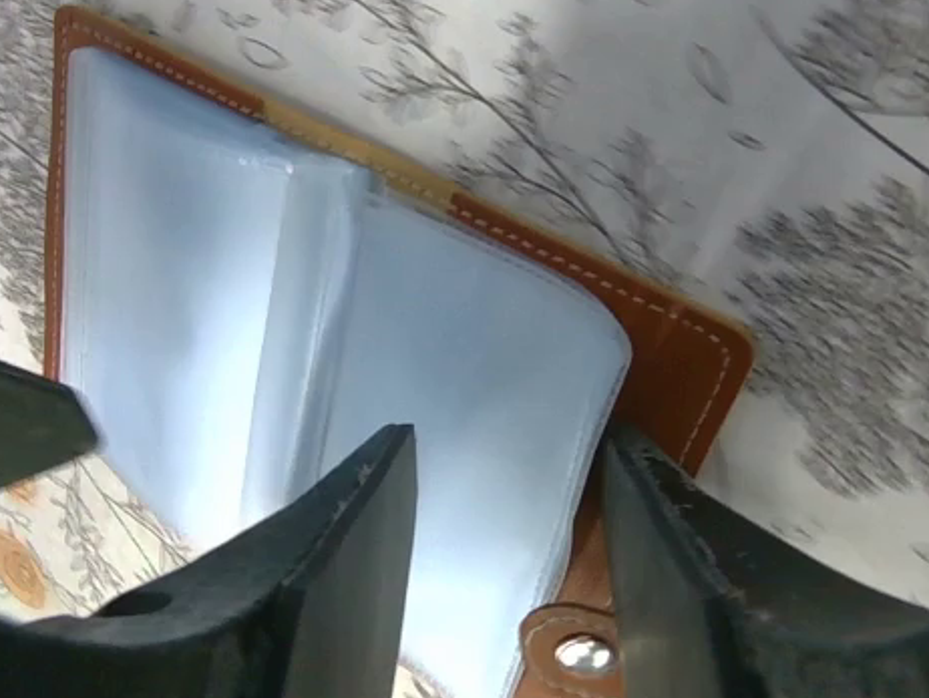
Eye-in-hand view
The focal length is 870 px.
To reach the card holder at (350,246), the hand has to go left.
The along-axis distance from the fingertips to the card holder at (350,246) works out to 1.3in.
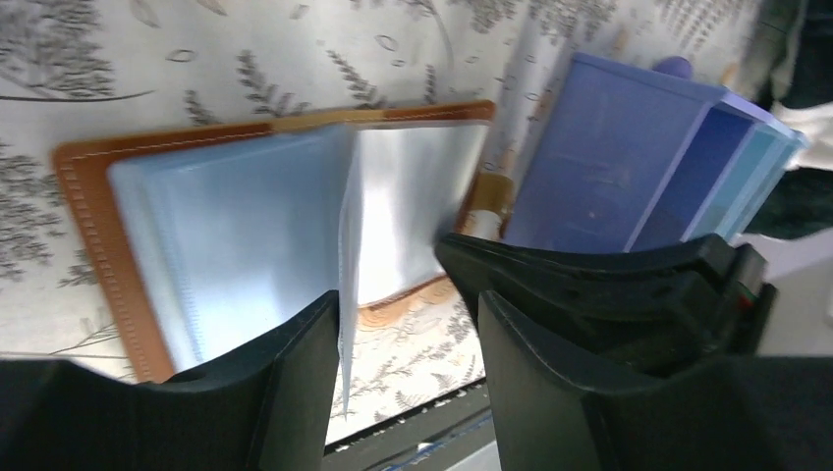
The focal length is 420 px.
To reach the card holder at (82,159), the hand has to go left.
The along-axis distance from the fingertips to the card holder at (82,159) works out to 0.3in.
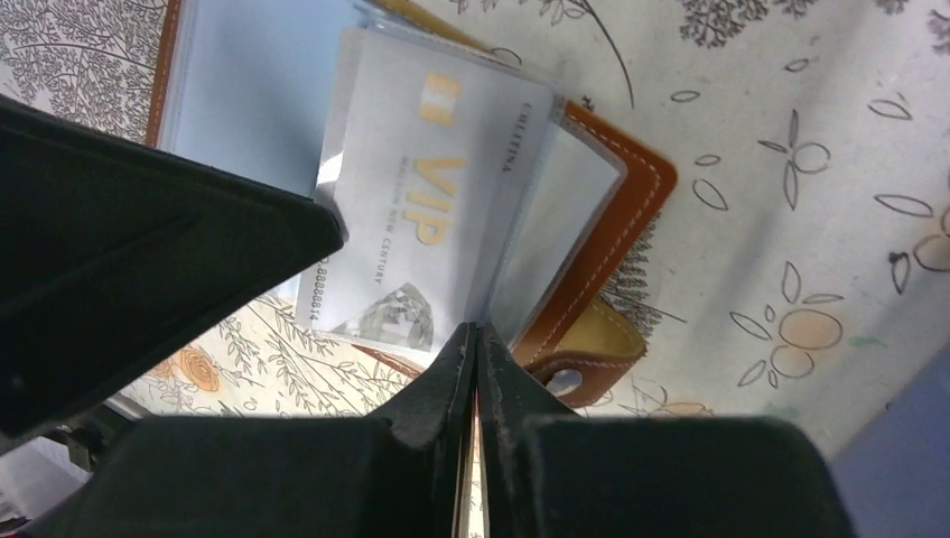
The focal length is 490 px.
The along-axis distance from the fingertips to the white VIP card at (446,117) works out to 1.2in.
